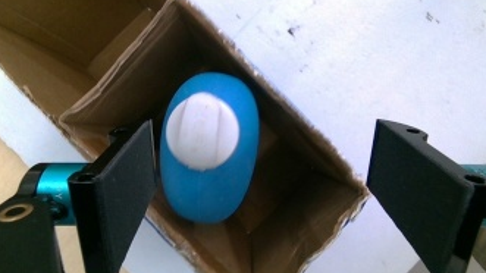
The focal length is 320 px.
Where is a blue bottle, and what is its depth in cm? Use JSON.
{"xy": [209, 150], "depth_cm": 13.7}
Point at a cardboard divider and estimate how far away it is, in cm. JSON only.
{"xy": [122, 78], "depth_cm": 19.4}
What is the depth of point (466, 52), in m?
0.33
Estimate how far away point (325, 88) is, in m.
0.33
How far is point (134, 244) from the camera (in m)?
0.34
